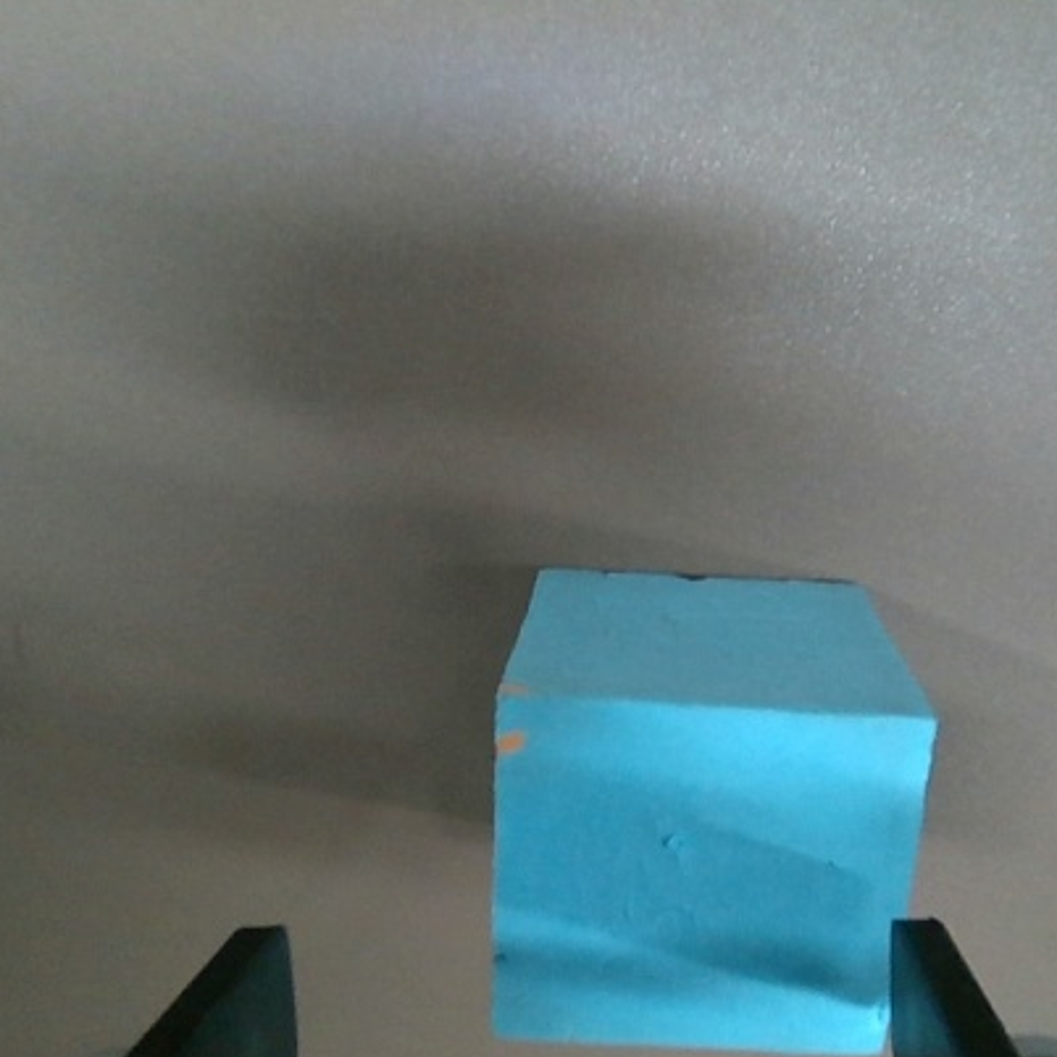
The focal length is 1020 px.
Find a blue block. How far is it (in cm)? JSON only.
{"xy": [708, 826], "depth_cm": 14.7}
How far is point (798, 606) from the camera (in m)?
0.181
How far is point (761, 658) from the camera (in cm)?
15.9
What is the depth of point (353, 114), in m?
0.170
